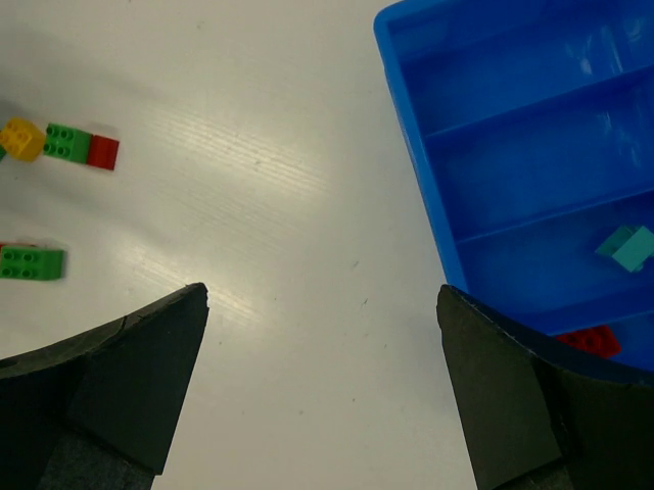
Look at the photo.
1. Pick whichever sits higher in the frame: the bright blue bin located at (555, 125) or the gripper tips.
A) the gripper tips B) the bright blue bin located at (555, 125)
B
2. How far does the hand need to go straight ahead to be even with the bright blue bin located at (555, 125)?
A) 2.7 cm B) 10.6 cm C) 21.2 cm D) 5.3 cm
C
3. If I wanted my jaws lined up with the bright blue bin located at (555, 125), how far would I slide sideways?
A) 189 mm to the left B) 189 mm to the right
B
